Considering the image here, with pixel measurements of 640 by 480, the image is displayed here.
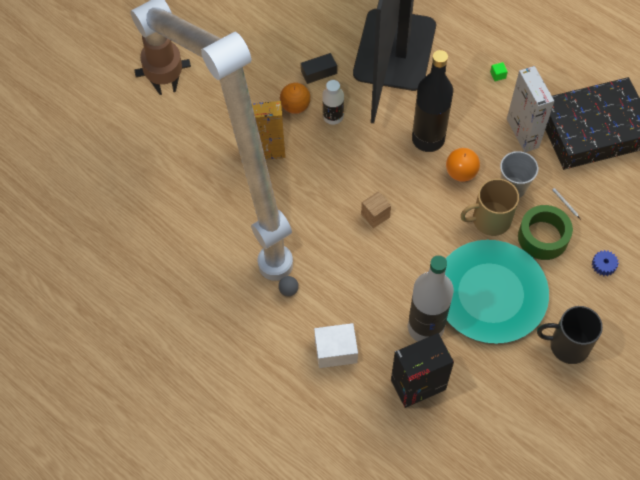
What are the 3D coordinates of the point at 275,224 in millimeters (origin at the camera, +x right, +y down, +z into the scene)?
(-87, -30, 2014)

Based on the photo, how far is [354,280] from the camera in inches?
85.98

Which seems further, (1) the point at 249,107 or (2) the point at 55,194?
(2) the point at 55,194

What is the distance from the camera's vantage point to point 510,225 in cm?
223.1

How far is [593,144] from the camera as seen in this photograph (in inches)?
89.02

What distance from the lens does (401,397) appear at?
2043 mm

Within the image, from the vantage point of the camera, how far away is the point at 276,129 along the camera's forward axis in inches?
87.41

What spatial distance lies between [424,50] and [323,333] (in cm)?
77.9

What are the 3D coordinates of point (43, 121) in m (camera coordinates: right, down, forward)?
(-0.638, -0.273, 2.381)

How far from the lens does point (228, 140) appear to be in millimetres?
2350

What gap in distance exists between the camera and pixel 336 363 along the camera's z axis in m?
2.083

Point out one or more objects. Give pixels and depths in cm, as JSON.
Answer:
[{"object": "bottle", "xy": [430, 301], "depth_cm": 194.2}, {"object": "monitor", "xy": [404, 48], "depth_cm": 240.5}]

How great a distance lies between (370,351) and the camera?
2110 millimetres

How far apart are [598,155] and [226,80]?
0.976 m

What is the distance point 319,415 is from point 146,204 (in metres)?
0.616

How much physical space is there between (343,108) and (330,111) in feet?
0.120

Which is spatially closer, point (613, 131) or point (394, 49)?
point (613, 131)

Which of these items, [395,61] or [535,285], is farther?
[395,61]
